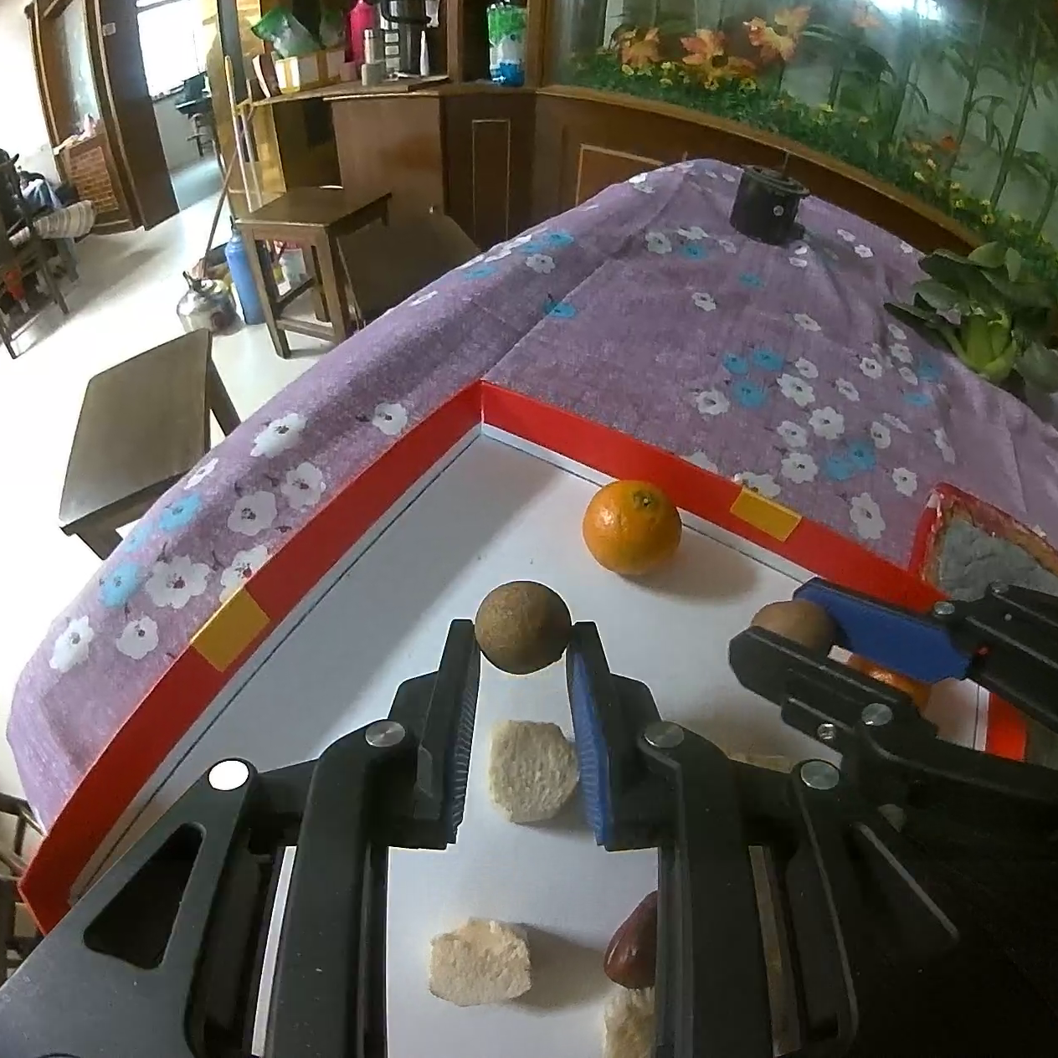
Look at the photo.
**Question:** The orange at 631,523 is the target. Does the purple flowered cloth at 766,364 need to go farther from the camera or closer to it to reach it? Answer with one word.
**Answer:** closer

**Question:** If the robot picked up the purple flowered cloth at 766,364, which way would it have to carry it in the image to reach the orange at 631,523, down or up?
**Answer:** down

**Question:** Is the orange at 631,523 broader than 19 millimeters?
**Answer:** yes

